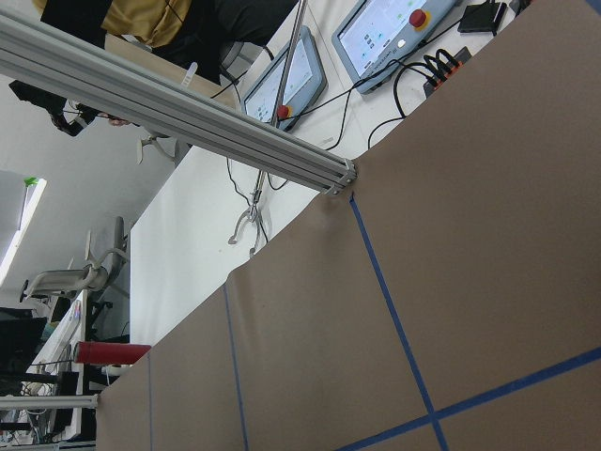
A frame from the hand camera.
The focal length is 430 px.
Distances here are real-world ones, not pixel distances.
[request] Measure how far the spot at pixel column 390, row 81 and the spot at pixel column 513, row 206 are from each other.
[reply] Roughly 43.9 centimetres.
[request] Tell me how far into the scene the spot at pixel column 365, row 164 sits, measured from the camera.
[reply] The spot at pixel column 365, row 164 sits about 70.9 centimetres away.
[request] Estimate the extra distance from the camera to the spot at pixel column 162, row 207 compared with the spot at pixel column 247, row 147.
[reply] Depth difference is 101.9 centimetres.
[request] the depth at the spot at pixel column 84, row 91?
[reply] It's roughly 48.5 centimetres from the lens.
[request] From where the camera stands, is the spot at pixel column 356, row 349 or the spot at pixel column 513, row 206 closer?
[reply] That's the spot at pixel column 513, row 206.
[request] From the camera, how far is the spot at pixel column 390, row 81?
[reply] It's 85.7 centimetres away.
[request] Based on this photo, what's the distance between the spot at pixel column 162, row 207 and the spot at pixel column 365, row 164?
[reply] It's about 111.3 centimetres.
